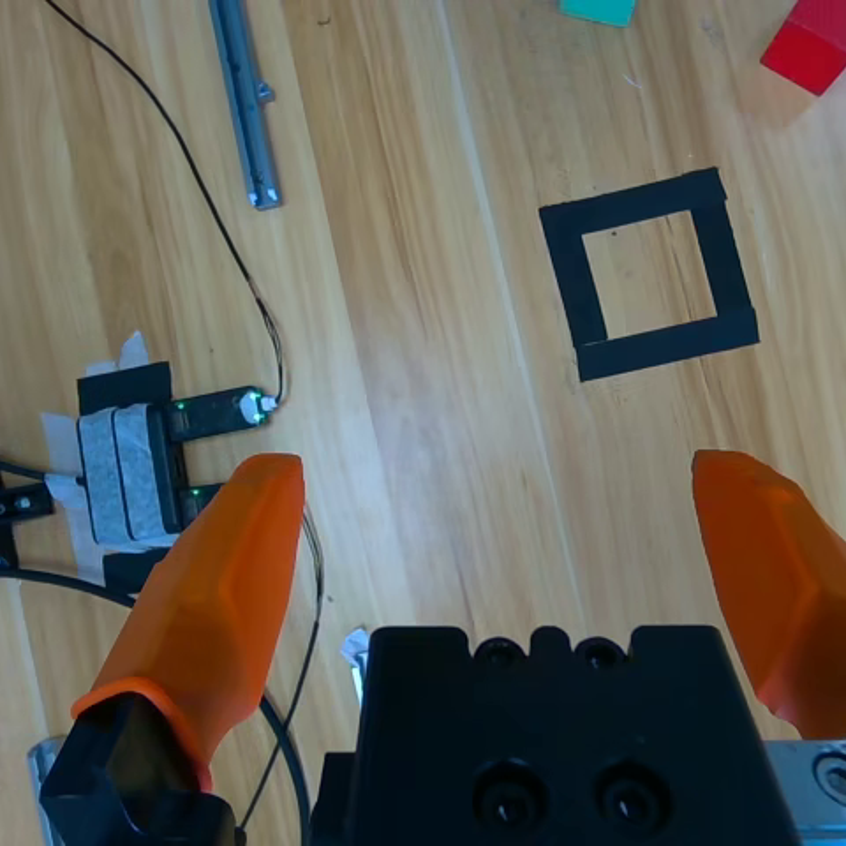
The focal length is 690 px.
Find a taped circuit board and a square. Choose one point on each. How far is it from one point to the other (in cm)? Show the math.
Taped circuit board: at (136, 466), depth ≈ 37.6 cm
Square: at (630, 200), depth ≈ 38.9 cm
Offset across the image ≈ 31.1 cm
Depth offset = 38.9 − 37.6 = 1.3 cm
Total distance = √(offset across the image² + depth offset²) = √(31.1² + 1.3²) = 31.1 cm
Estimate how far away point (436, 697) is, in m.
0.07
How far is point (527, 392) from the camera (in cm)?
38.9
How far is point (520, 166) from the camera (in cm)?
39.2
